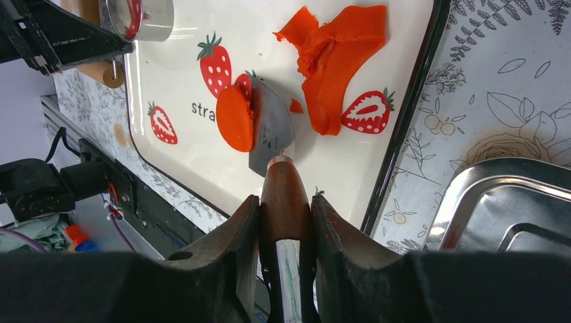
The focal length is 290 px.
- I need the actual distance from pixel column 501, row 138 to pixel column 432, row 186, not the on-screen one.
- roughly 50 mm
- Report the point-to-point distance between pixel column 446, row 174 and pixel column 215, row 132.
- roughly 228 mm
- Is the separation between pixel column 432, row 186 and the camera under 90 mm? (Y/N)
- N
